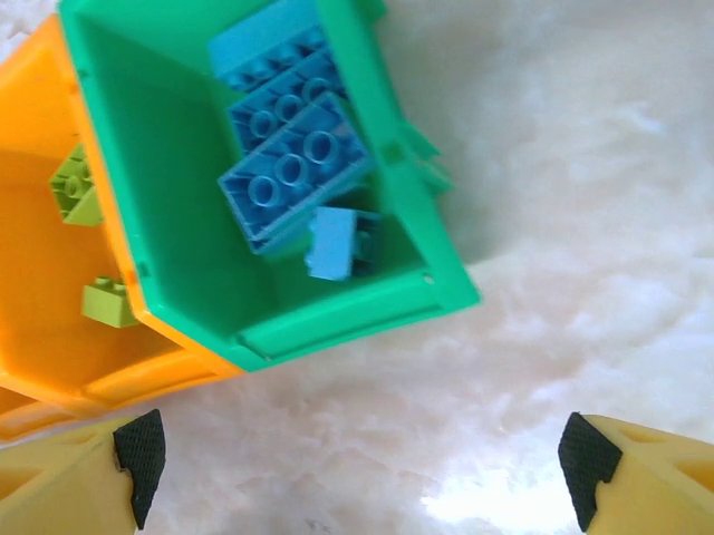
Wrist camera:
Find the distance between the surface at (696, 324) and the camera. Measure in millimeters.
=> The depth is 170 millimeters.
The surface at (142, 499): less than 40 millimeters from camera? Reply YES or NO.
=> NO
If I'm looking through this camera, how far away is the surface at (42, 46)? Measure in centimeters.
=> Roughly 19.7 centimeters.
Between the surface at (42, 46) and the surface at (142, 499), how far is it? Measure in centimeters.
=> Around 20.9 centimeters.
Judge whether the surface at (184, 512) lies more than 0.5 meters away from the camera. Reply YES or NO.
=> NO
